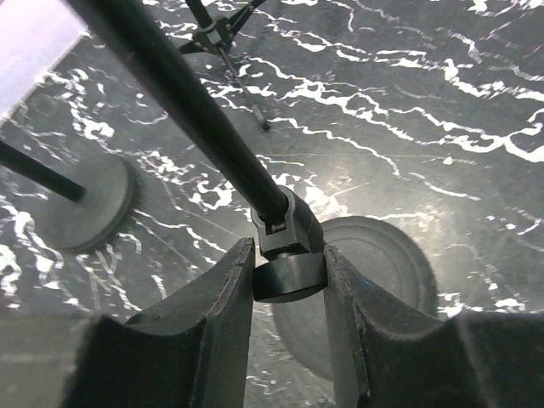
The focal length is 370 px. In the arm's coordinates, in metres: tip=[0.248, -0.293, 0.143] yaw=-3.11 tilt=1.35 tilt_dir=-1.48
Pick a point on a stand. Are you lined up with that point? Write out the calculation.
Stand: at (212, 37)
Where the gripper would land if it went straight down: (289, 251)
Offset right in the image: about -0.107 m
Offset up in the image: about 0.268 m
Image right, in the arm's axes = (cos(yaw), sin(yaw)) = (cos(-3.11), sin(-3.11)) = (-1.000, -0.032)
Image up, in the arm's axes = (-sin(yaw), cos(yaw)) = (0.032, -1.000)
Move = offset right * image right + offset up * image up = -0.107 * (-1.000, -0.032) + 0.268 * (0.032, -1.000) = (0.116, -0.265) m
Target = tip + move = (0.248, -0.293) + (0.116, -0.265) = (0.364, -0.558) m
Distance to move = sqrt(0.116^2 + (-0.265)^2) = 0.289 m
Lined up (within 0.02 m)? 0.289 >= 0.02, so no
